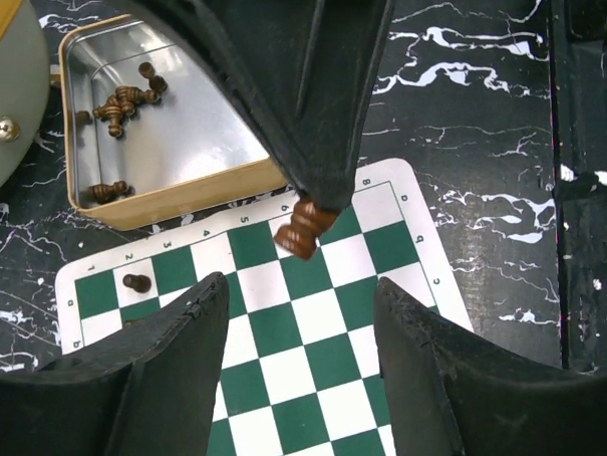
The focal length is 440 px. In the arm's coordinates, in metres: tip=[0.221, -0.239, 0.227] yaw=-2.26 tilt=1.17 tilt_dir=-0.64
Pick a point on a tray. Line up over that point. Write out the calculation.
Tray: at (188, 157)
Where the gripper would land: (332, 327)
Offset right in the picture ≈ -0.132 m
Offset up in the picture ≈ 0.156 m
Picture right, in the arm's axes = (cos(yaw), sin(yaw)) = (cos(-2.26), sin(-2.26)) = (-0.636, -0.772)
Picture up, in the arm's axes = (-sin(yaw), cos(yaw)) = (0.772, -0.636)
Move = offset right × picture right + offset up × picture up = -0.132 × (-0.636, -0.772) + 0.156 × (0.772, -0.636) = (0.204, 0.003) m
New position = tip + move = (0.221, -0.239) + (0.204, 0.003) = (0.425, -0.236) m
Distance to move = √(0.204² + 0.003²) = 0.204 m
Lined up before the move (within 0.02 m)? 0.204 ≥ 0.02, so no
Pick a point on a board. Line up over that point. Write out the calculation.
Board: at (300, 411)
Where the gripper would land: (332, 327)
Offset right in the picture ≈ -0.025 m
Offset up in the picture ≈ -0.064 m
Picture right, in the arm's axes = (cos(yaw), sin(yaw)) = (cos(-2.26), sin(-2.26)) = (-0.636, -0.772)
Picture up, in the arm's axes = (-sin(yaw), cos(yaw)) = (0.772, -0.636)
Move = offset right × picture right + offset up × picture up = -0.025 × (-0.636, -0.772) + (-0.064) × (0.772, -0.636) = (-0.034, 0.060) m
New position = tip + move = (0.221, -0.239) + (-0.034, 0.060) = (0.187, -0.179) m
Distance to move = √((-0.034)² + 0.060²) = 0.069 m
Lined up before the move (within 0.02 m)? 0.069 ≥ 0.02, so no
